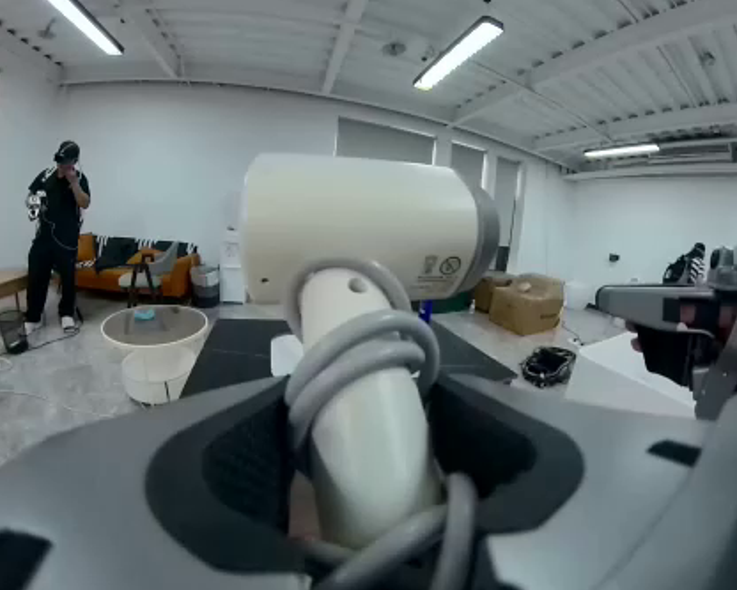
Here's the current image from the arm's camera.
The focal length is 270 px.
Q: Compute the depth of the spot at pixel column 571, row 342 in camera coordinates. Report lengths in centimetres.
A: 264.2 centimetres
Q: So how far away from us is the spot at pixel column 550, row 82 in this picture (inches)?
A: 65.9 inches
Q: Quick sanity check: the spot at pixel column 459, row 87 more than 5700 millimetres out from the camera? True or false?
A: false
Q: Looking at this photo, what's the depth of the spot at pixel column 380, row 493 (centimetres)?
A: 7.0 centimetres
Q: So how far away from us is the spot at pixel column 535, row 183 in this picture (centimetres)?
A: 400.7 centimetres
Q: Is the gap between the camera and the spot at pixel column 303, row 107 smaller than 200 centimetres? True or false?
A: false
